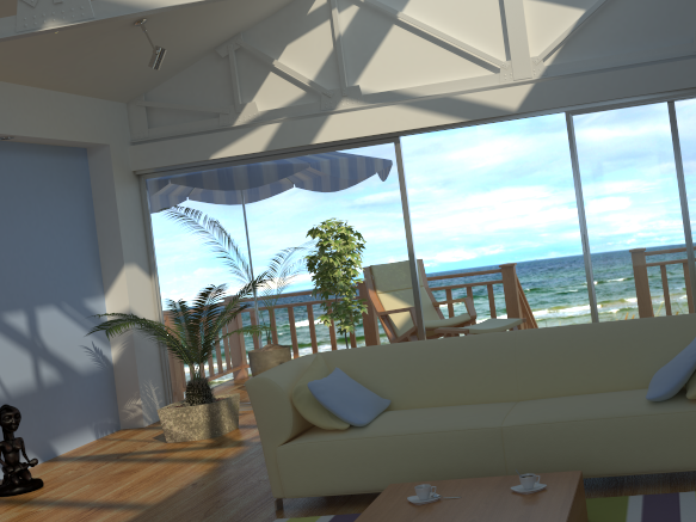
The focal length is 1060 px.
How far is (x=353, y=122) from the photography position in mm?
8033

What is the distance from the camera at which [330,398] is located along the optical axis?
16.6 feet

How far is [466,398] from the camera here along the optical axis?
5.41 metres

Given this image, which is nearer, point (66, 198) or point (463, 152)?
point (66, 198)

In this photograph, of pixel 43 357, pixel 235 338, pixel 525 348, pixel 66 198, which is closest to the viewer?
pixel 525 348

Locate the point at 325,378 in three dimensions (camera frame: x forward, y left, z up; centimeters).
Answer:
(524, 11, -57)

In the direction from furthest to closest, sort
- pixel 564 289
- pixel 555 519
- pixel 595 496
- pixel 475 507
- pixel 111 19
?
1. pixel 564 289
2. pixel 595 496
3. pixel 111 19
4. pixel 475 507
5. pixel 555 519

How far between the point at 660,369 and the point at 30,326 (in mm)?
4445

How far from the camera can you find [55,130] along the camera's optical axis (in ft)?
24.9

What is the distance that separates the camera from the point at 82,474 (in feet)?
22.1

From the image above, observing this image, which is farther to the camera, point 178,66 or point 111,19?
point 178,66

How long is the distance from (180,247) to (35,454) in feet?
6.78

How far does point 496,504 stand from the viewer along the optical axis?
3894 mm

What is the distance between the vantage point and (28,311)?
7.41 m

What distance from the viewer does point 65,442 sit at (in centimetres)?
766

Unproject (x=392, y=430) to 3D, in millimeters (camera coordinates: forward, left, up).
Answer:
(4918, -206, -780)

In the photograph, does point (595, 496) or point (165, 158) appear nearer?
point (595, 496)

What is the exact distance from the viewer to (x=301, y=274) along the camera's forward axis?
8.35m

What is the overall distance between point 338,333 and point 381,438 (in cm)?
341

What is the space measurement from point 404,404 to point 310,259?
249 centimetres

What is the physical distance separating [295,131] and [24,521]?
3.65 meters

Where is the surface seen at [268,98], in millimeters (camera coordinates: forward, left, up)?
(8324, 626, 1277)

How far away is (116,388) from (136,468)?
179 centimetres
